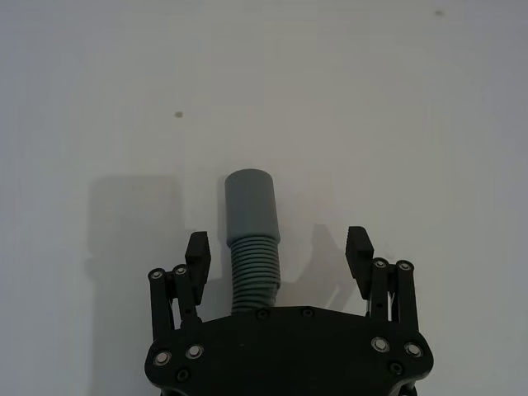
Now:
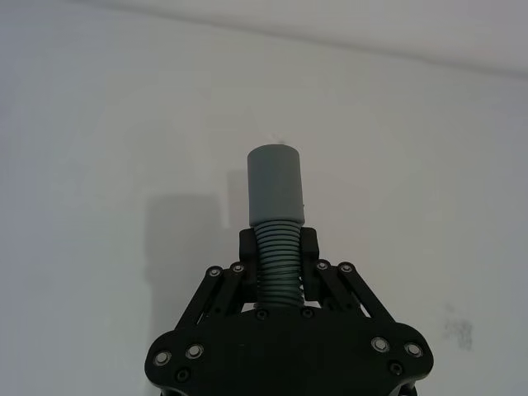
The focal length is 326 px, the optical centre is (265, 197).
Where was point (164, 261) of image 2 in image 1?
[45, 299]
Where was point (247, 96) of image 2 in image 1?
[119, 65]
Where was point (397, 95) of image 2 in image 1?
[295, 35]
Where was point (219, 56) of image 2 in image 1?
[74, 18]
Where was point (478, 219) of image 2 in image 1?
[398, 158]
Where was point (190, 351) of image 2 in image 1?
on the gripper
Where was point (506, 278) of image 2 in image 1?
[432, 215]
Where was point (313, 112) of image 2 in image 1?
[203, 71]
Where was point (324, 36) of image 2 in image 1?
out of view
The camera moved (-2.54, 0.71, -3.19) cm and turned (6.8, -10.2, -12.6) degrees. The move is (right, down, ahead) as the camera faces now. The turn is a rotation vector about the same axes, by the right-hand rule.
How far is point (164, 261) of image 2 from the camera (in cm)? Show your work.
Same point in image 1: (45, 299)
Lens distortion: small
With the camera's turn undone = (45, 299) rotated by (-6.8, 10.2, 12.6) degrees = (96, 288)
Shift in x = 96 - 164 = -68 px
Pixels from centre = 96 - 265 = -169 px
Depth = (focal length · move right - pixels from centre · move ahead) / shift = (326 · (-2.54) - (-169) · (-3.19)) / (-68) = (-828.04 - 539.11) / (-68) = -1367.15 / (-68) = 20.1 cm
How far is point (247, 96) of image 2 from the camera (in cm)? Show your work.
Same point in image 1: (119, 65)
Lens distortion: small
With the camera's turn undone = (119, 65) rotated by (-6.8, 10.2, 12.6) degrees = (213, 94)
Shift in x = 213 - 247 = -34 px
Pixels from centre = 213 - 265 = -52 px
Depth = (focal length · move right - pixels from centre · move ahead) / shift = (326 · (-2.54) - (-52) · (-3.19)) / (-34) = (-828.04 - 165.88) / (-34) = -993.92 / (-34) = 29.2 cm
